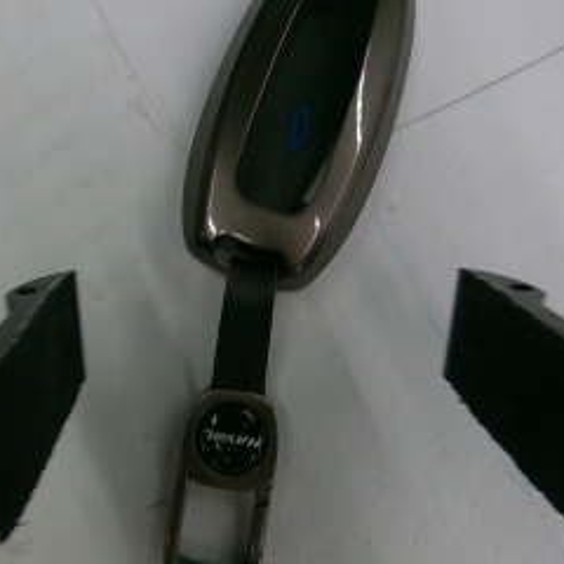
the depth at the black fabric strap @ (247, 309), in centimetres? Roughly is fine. 11 cm.
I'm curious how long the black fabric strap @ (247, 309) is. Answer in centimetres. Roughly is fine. 3 cm.
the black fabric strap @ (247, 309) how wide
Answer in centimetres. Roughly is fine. 1 cm.
